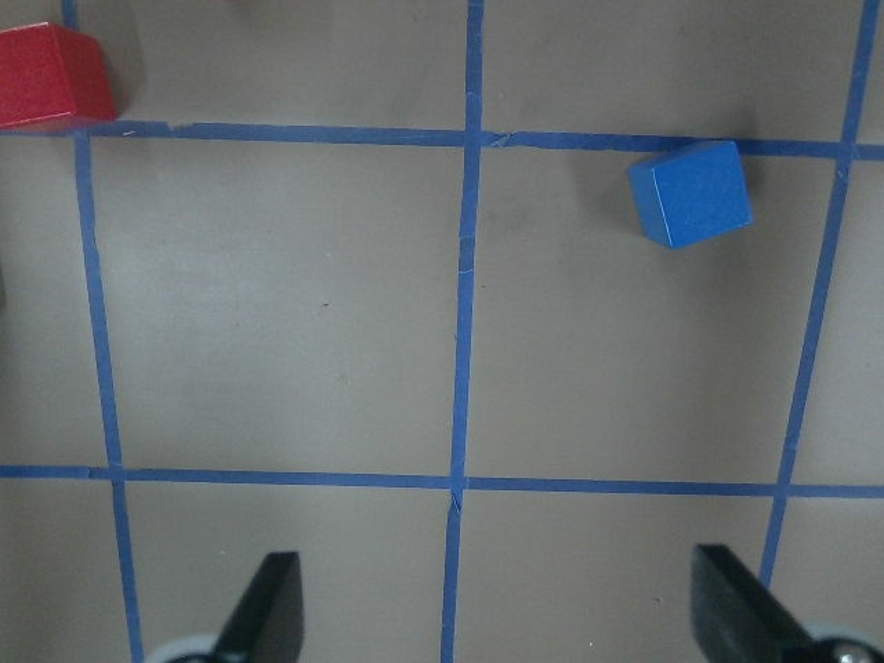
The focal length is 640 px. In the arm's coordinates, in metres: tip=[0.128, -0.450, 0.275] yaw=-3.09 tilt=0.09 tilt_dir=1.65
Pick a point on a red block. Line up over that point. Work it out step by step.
Red block: at (53, 76)
Spot straight below the gripper: (461, 334)
Gap right in the image ≈ -0.221 m
Gap up in the image ≈ 0.161 m
Image right, in the arm's axes = (cos(yaw), sin(yaw)) = (cos(-3.09), sin(-3.09)) = (-0.999, -0.052)
Image up, in the arm's axes = (-sin(yaw), cos(yaw)) = (0.052, -0.999)
Move = gap right × image right + gap up × image up = -0.221 × (-0.999, -0.052) + 0.161 × (0.052, -0.999) = (0.229, -0.149) m
Goal = tip + move = (0.128, -0.450) + (0.229, -0.149) = (0.357, -0.599) m
Distance to move = √(0.229² + (-0.149)²) = 0.273 m
Already lined up (within 0.02 m)? 0.273 ≥ 0.02, so no
